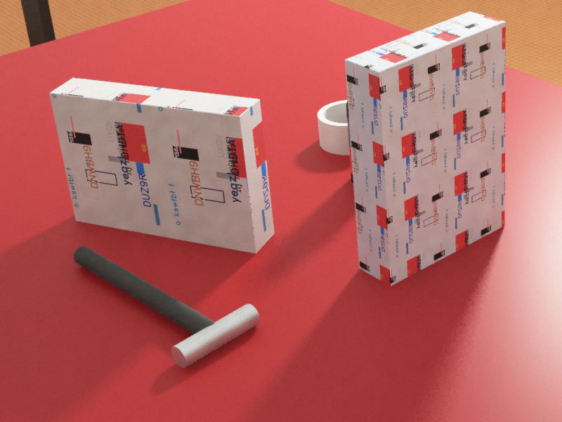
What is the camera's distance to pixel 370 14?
4.863 metres

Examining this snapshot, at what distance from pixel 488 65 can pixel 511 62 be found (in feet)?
9.842

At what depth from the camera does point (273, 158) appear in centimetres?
170.2

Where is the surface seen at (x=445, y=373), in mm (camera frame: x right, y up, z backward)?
(177, -174, -1210)

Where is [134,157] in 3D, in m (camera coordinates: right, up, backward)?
(-0.192, 0.070, -1.478)

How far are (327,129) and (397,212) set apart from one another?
38.2 centimetres

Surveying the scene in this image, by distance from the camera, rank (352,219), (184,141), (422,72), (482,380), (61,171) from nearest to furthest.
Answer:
(482,380) → (422,72) → (184,141) → (352,219) → (61,171)

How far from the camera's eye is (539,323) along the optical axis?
1274 mm

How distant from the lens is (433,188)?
1353 millimetres

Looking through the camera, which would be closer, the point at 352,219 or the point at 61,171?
the point at 352,219

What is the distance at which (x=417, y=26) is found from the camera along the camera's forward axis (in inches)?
184.35

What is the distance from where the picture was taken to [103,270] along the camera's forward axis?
4.667 feet

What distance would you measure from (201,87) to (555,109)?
0.609m

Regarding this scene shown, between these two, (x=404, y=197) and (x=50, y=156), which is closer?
(x=404, y=197)

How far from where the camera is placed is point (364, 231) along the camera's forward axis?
1.368m

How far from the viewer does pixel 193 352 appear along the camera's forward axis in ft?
4.115

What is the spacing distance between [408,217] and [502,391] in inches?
10.20

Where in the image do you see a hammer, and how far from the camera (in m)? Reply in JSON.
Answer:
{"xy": [173, 309], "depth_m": 1.326}
